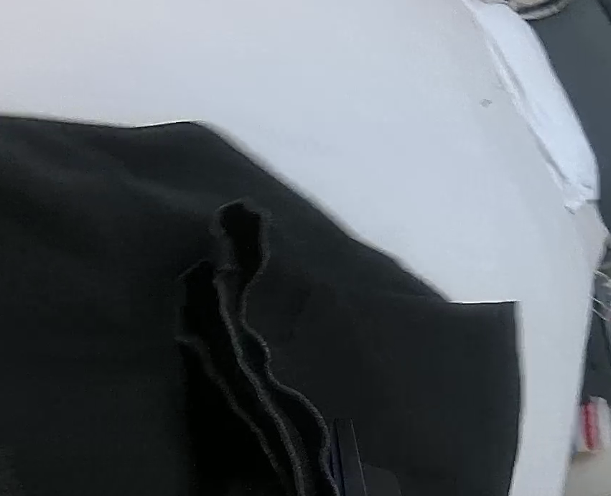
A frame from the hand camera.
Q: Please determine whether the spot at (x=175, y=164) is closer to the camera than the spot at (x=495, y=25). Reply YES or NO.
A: YES.
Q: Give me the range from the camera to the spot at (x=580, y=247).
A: Around 40.1 inches.
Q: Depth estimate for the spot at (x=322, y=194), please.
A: Around 9.9 inches.
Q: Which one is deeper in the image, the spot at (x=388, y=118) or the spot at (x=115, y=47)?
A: The spot at (x=388, y=118).
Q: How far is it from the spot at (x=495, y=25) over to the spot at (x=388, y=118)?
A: Around 40.0 inches.
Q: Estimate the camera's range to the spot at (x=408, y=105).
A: Around 16.1 inches.
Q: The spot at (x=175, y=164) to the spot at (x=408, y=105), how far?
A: Around 11.6 inches.
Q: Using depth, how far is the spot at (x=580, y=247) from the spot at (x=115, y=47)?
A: Around 45.9 inches.
